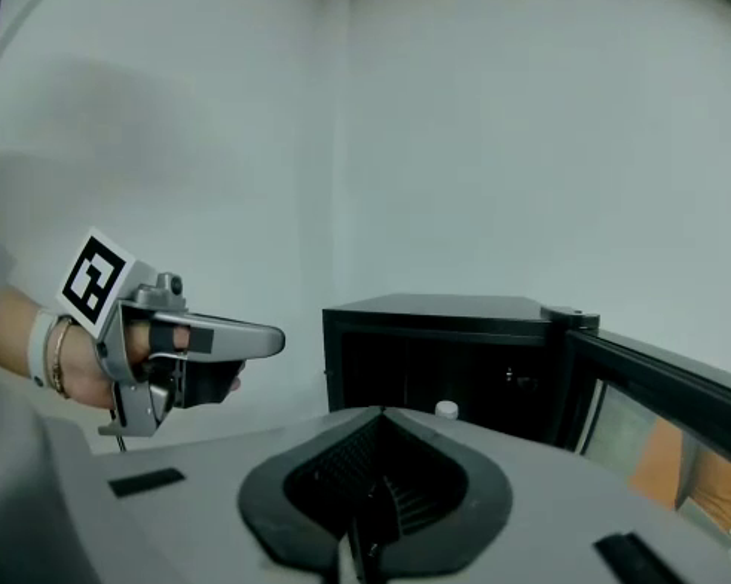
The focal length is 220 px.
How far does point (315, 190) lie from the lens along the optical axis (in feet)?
2.365

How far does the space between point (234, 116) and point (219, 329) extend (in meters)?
0.692

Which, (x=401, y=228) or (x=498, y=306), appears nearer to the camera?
(x=498, y=306)

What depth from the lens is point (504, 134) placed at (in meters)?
0.480

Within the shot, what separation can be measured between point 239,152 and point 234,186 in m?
0.109

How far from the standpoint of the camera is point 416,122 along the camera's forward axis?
23.24 inches

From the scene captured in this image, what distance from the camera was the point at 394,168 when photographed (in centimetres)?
63.6

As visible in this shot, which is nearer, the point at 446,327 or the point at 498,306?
the point at 446,327

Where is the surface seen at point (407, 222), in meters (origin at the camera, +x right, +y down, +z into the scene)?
(0.121, -0.205, 0.632)

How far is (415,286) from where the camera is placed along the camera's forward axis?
25.14 inches

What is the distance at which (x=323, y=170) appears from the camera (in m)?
0.706

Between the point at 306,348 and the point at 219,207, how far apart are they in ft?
1.699

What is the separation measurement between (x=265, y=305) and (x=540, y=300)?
2.549 ft

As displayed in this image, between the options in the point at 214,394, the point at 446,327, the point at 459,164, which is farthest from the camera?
the point at 459,164

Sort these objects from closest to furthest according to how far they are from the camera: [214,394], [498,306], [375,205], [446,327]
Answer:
[214,394]
[446,327]
[498,306]
[375,205]

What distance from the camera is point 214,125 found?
467 mm

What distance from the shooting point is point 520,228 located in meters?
0.493

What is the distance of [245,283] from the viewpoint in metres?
0.601

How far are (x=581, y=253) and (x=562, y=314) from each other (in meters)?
0.408

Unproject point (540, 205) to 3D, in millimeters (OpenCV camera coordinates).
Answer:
(444, -230, 463)

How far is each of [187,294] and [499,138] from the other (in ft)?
2.914

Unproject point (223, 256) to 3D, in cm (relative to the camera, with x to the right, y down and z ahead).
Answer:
(-37.1, -9.5, 54.0)
